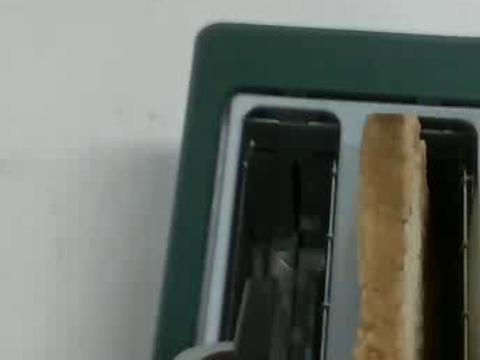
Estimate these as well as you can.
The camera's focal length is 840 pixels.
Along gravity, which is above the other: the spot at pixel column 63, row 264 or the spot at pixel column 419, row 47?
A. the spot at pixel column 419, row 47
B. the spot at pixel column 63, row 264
A. the spot at pixel column 419, row 47
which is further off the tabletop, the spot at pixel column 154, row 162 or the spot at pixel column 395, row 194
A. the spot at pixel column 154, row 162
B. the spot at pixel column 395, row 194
B. the spot at pixel column 395, row 194
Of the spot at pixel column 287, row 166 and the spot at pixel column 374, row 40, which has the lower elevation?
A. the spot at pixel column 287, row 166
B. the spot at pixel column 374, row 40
A. the spot at pixel column 287, row 166
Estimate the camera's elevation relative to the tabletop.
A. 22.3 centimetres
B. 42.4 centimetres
B. 42.4 centimetres
